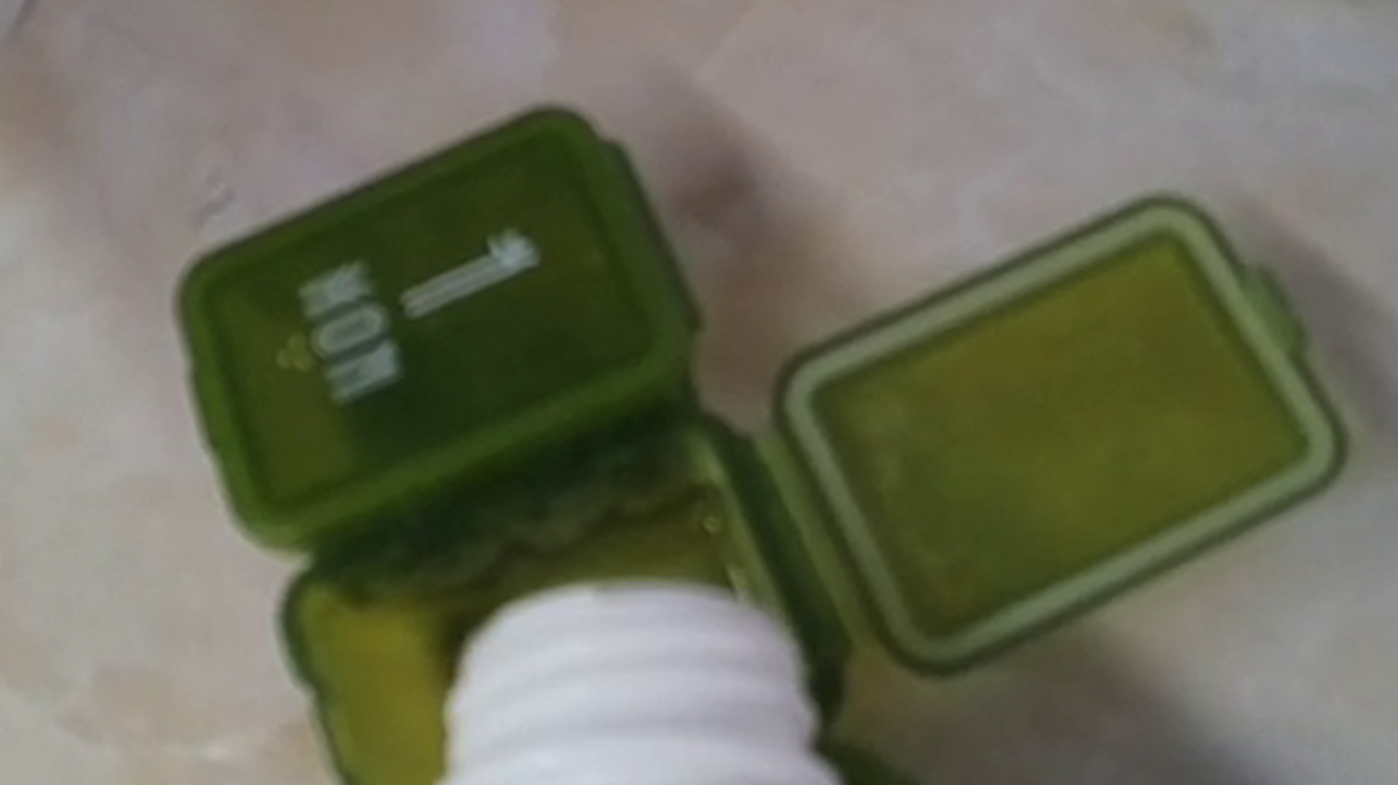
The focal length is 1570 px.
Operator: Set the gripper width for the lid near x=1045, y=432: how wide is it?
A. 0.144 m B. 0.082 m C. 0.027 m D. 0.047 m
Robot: C
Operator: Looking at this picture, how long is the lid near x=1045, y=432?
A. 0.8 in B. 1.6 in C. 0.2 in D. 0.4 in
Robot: B
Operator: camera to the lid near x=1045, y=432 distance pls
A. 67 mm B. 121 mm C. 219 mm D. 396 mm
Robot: B
